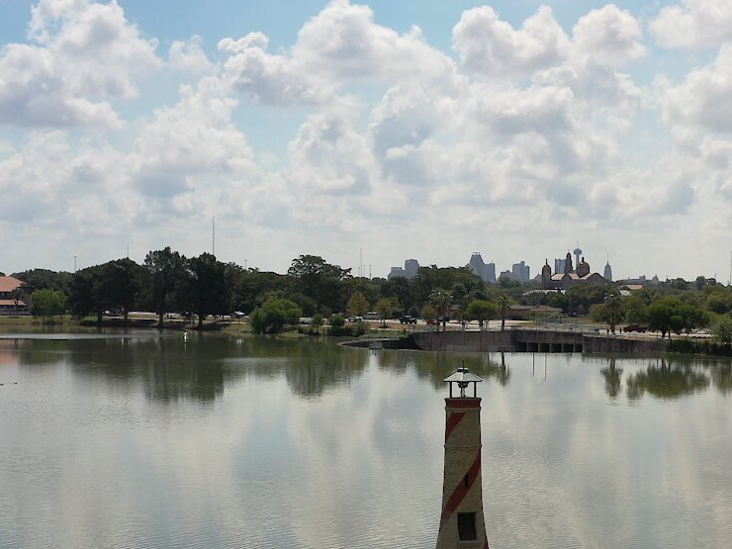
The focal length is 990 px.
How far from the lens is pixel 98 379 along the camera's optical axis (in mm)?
70412

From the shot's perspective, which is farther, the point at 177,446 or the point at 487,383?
the point at 487,383

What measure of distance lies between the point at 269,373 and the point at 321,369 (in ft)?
19.3

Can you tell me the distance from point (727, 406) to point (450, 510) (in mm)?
40361

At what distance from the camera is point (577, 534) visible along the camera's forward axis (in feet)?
89.0

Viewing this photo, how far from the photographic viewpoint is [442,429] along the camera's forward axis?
45283mm

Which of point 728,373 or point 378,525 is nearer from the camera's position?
point 378,525

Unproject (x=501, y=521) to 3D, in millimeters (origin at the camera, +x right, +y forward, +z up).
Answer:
(3928, 28441, -7220)

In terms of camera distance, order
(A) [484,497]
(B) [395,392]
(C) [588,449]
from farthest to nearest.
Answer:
1. (B) [395,392]
2. (C) [588,449]
3. (A) [484,497]

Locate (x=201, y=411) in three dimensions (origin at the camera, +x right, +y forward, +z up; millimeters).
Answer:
(-8718, 53573, -7290)

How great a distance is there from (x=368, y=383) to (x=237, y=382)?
900 centimetres

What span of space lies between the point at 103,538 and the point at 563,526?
12930 millimetres

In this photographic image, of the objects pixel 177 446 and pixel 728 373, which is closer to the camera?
pixel 177 446

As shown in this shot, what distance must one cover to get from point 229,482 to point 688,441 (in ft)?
67.4

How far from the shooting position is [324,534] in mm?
27787

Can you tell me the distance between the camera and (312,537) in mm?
27522

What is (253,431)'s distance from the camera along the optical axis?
46253mm

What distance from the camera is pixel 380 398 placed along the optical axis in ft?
198

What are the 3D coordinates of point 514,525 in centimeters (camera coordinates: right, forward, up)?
(427, 2803, -724)

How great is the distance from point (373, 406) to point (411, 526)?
28.2 meters

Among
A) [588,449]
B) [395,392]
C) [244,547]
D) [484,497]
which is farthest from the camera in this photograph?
[395,392]

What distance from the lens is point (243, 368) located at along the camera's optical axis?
78.6 m

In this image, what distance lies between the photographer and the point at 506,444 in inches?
1662
